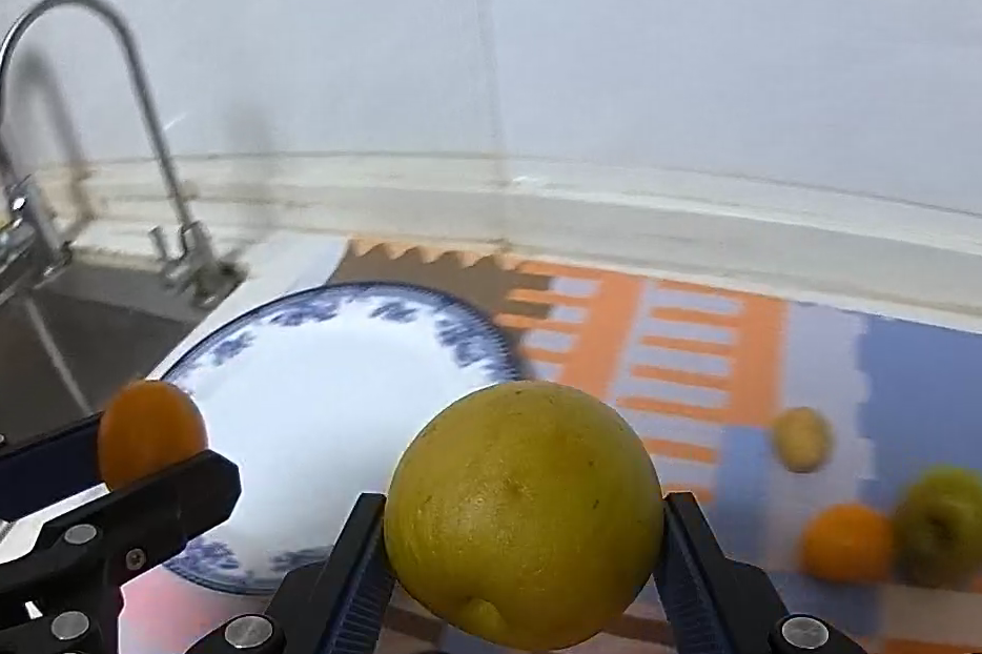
Which is further off, the blue-rimmed plate or the yellow fruit seen at column 524, row 504? the blue-rimmed plate
Does the yellow fruit seen at column 524, row 504 fit in 10 cm of space side to side? yes
